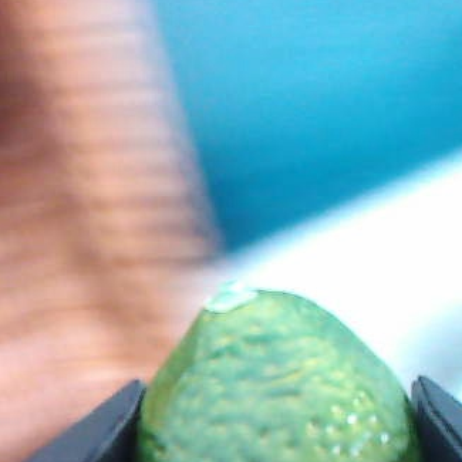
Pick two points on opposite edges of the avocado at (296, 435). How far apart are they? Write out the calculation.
Actual size: about 4.5 cm
Edge pixels: (137, 435), (415, 435)
Apparent size = 415 - 137 = 278 px
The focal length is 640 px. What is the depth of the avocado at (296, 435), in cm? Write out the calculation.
Distance = focal length * actual size / apparent size = 640 * 4.5 / 278 = 10.4 cm
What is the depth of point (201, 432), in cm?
9.9
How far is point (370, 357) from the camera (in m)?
0.119
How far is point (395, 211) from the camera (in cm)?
30.5
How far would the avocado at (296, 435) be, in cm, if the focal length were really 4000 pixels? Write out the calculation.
Distance = focal length * actual size / apparent size = 4000 * 4.5 / 278 = 64.7 cm
